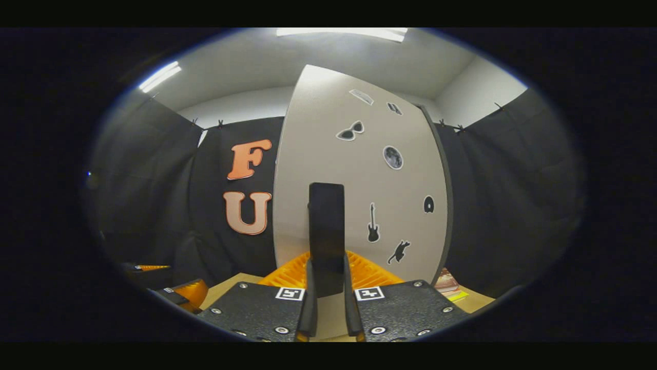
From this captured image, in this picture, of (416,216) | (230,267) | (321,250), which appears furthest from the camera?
(230,267)

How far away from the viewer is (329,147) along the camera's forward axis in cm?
16.7

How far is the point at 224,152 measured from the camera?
2.105 ft

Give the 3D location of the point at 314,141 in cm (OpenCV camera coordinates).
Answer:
(-1.6, -5.6, 16.2)

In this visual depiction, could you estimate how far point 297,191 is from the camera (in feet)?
0.478

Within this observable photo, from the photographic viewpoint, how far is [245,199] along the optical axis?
1.945ft

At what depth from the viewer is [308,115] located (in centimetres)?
16.6

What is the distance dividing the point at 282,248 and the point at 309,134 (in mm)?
130

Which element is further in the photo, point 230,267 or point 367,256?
point 230,267

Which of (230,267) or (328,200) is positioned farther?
(230,267)

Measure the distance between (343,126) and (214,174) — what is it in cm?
68.0

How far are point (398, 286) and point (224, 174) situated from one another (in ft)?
2.460

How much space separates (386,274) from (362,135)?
166 mm

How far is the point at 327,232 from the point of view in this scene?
134 mm

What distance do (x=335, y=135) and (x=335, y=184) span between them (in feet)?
0.232

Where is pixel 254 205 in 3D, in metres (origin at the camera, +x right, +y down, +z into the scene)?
(-0.294, 0.073, 0.595)

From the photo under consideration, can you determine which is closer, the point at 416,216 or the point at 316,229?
the point at 316,229

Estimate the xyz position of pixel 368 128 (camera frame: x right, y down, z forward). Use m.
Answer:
(0.049, -0.087, 0.191)

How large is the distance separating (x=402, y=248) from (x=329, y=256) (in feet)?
0.316

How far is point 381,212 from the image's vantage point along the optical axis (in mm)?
172

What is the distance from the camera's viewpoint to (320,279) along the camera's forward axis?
0.417ft

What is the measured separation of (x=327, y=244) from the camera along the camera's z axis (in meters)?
0.133

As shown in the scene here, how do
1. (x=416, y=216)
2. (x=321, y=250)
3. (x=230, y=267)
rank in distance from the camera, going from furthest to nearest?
(x=230, y=267)
(x=416, y=216)
(x=321, y=250)
